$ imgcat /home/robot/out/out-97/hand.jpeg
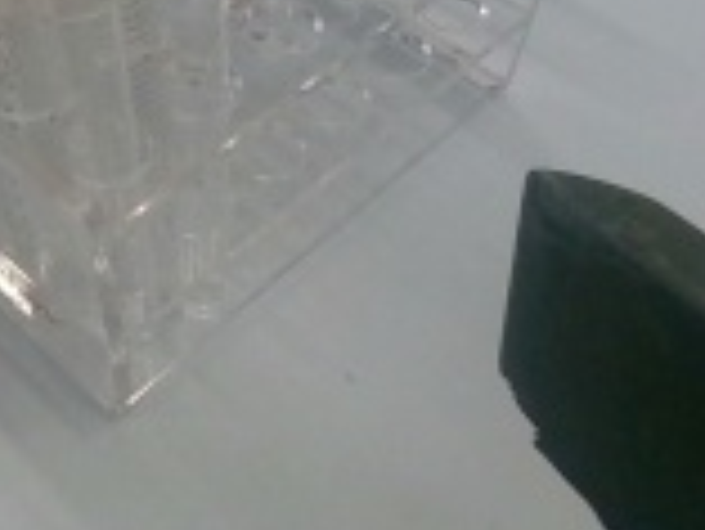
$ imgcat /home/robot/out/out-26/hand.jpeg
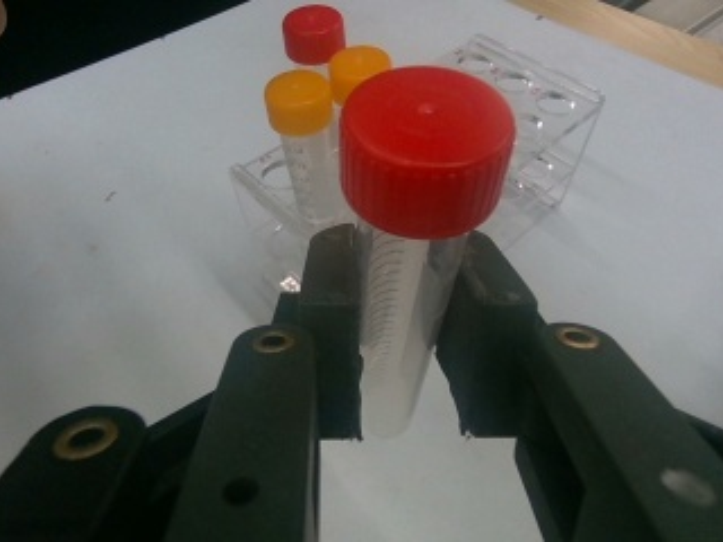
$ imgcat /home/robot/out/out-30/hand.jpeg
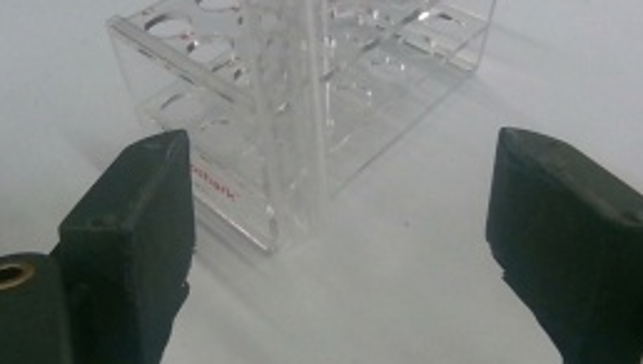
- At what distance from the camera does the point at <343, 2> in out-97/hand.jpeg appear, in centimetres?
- 21.2 cm
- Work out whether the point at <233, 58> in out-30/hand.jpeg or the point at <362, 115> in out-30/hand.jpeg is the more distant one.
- the point at <362, 115> in out-30/hand.jpeg
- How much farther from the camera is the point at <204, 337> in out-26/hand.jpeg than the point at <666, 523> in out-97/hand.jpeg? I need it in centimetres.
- 14.9 cm
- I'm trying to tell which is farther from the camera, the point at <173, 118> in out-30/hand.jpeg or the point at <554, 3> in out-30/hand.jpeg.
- the point at <554, 3> in out-30/hand.jpeg
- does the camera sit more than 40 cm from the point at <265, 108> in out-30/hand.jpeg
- nope
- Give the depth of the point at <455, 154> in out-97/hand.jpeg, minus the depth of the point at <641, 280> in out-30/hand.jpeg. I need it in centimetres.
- 20.8 cm
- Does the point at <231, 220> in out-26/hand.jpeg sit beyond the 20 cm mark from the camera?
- yep
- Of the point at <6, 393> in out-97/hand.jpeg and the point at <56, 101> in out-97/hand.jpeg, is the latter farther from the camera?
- nope
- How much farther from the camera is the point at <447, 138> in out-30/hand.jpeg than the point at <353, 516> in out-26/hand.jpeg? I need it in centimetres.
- 6.6 cm
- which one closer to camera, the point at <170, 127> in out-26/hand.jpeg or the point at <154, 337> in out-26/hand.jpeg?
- the point at <154, 337> in out-26/hand.jpeg
